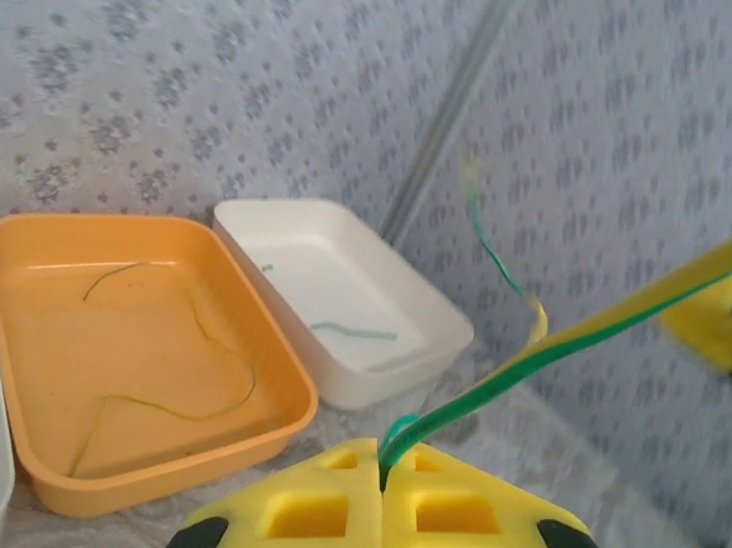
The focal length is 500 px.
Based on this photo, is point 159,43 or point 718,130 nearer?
point 159,43

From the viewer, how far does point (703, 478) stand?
66.4 cm

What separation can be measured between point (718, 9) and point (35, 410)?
877mm

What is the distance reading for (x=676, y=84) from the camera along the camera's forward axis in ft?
2.130

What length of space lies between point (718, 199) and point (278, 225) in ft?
2.033

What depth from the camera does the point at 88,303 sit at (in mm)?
558

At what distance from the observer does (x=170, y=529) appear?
40.2 centimetres

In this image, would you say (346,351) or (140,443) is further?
(346,351)

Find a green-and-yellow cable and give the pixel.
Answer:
(570, 339)

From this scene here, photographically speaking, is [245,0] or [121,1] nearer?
[121,1]

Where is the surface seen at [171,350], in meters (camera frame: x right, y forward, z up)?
(-0.216, 0.549, -0.085)

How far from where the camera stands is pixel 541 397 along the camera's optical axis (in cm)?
82.7

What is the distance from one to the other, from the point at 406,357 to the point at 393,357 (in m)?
0.024

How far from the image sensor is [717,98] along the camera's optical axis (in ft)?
2.028

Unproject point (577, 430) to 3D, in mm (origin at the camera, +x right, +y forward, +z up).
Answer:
(344, 786, -254)

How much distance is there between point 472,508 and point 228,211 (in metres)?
0.679

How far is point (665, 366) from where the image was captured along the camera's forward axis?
0.686 meters

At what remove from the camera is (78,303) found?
552 millimetres
